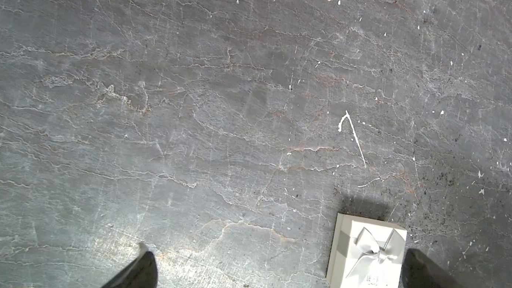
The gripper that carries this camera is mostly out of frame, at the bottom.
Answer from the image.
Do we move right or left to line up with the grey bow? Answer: right
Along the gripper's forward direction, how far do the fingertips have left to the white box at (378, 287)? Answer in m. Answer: about 0.103 metres
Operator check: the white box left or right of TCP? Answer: right
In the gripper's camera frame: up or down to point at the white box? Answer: down
